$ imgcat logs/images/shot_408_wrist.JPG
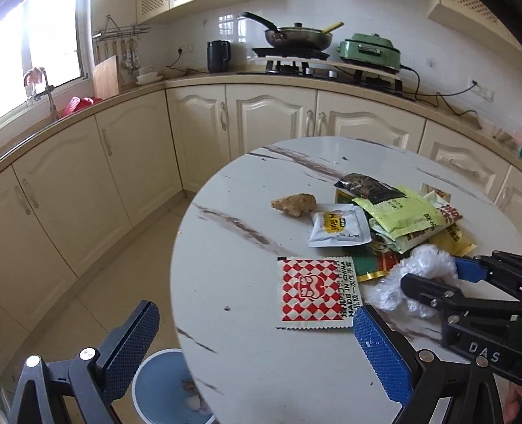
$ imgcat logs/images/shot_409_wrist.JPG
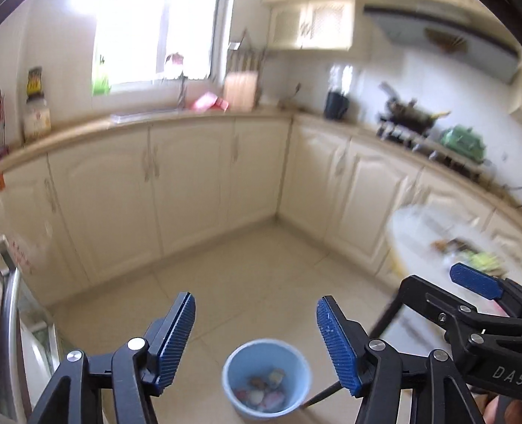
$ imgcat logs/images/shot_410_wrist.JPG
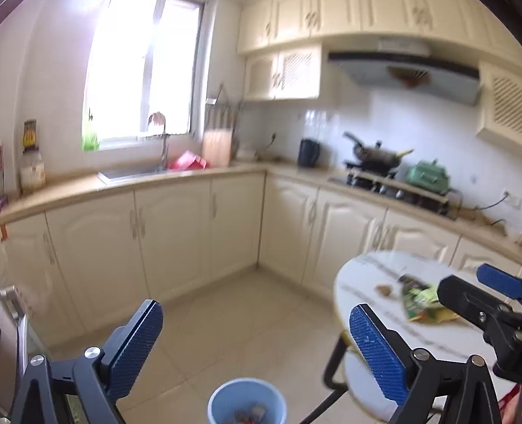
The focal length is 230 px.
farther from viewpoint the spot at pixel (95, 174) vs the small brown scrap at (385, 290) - the spot at pixel (95, 174)
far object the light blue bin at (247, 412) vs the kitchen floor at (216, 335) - the kitchen floor
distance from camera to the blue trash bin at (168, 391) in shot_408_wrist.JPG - 20.0 inches
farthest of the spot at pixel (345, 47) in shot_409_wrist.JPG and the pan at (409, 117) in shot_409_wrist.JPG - the spot at pixel (345, 47) in shot_409_wrist.JPG
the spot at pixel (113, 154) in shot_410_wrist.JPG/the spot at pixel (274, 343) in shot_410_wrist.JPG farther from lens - the spot at pixel (113, 154) in shot_410_wrist.JPG
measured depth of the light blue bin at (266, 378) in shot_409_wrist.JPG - 27.3 inches
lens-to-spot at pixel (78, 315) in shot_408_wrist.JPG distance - 31.7 inches
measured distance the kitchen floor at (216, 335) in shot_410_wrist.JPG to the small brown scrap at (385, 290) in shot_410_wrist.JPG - 38.6 inches
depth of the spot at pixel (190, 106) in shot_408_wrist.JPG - 43.0 inches
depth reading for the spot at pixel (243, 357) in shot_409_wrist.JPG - 25.2 inches
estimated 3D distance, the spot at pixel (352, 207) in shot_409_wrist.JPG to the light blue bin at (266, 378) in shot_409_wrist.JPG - 38.5 inches
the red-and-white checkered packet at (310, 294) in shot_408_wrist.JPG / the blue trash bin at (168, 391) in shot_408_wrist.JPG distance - 25.4 inches
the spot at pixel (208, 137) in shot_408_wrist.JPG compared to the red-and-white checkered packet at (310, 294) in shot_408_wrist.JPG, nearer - the red-and-white checkered packet at (310, 294) in shot_408_wrist.JPG
